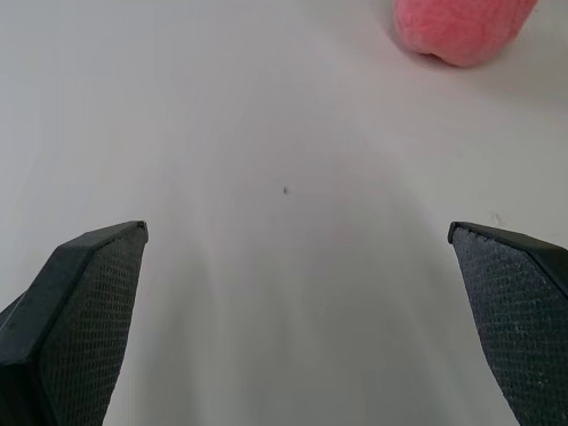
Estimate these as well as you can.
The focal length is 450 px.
Depth comparison of the point at <413, 183> and the point at <230, 279>: the farther is the point at <413, 183>.
The distance between the lens and the point at <314, 318> is 14 centimeters.
The z-distance from the camera to the point at <536, 260> is 7 centimeters.
The distance from the camera to the point at <94, 311> comes out to 7 centimeters.
Between the point at <506, 256> and the point at <460, 39>, the one more in the foreground is the point at <506, 256>.
The distance separating the point at <230, 279> and the point at <413, 183> is roughly 8 centimeters.
